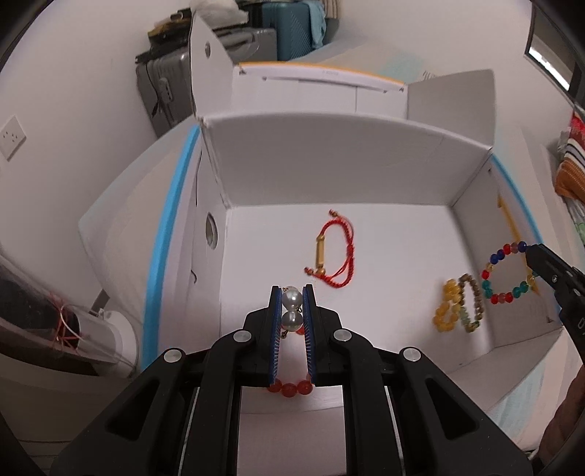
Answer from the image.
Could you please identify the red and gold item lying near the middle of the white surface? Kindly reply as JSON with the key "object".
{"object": "bracelet"}
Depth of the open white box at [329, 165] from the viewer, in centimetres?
21.4 cm.
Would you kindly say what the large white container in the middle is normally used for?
It is normally used for holding or storing things.
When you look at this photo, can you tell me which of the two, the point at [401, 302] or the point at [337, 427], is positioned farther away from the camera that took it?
The point at [401, 302].
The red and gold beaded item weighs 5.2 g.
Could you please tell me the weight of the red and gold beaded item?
5.2 g
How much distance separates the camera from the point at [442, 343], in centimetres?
18.6 cm.
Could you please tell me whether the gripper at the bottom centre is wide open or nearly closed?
Nearly closed
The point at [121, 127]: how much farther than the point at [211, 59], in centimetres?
33.2 cm.
